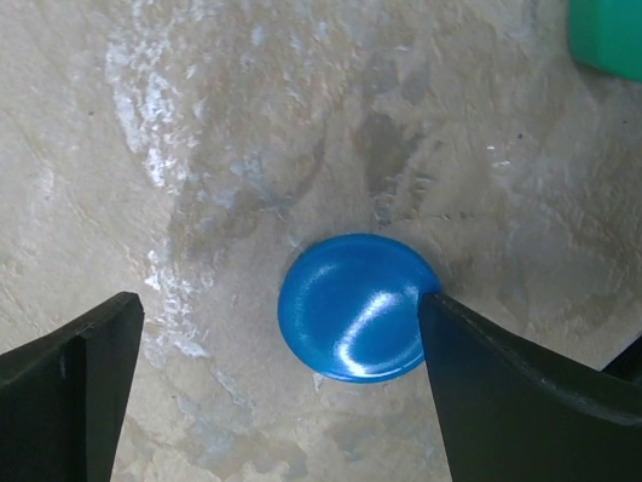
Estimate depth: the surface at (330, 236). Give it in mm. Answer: 154
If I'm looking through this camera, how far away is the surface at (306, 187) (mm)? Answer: 149
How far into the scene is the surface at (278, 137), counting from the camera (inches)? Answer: 5.6
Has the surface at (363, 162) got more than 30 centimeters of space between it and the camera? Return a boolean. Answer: False
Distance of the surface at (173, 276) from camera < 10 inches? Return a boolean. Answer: True
